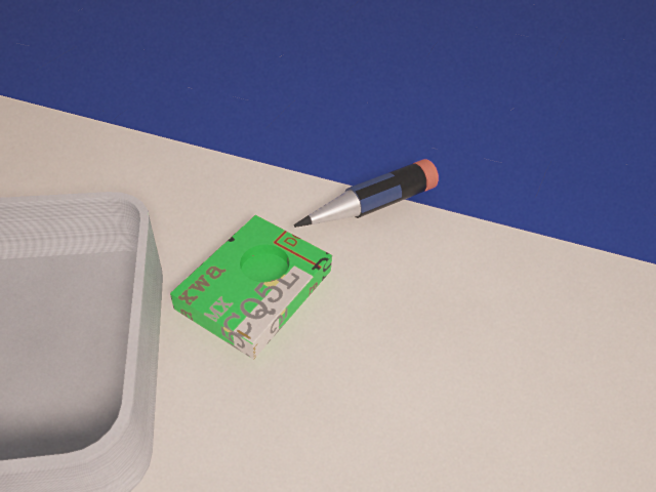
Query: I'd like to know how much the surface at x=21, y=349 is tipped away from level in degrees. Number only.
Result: 0
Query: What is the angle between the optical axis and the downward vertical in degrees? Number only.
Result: 42
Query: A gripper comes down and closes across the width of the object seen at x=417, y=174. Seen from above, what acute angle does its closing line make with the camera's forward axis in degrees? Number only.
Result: 31
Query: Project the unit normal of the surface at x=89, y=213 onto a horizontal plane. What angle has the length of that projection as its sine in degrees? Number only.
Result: 90
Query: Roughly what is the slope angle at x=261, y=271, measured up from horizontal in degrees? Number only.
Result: 0
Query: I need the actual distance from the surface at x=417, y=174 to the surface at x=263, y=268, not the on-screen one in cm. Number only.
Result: 10
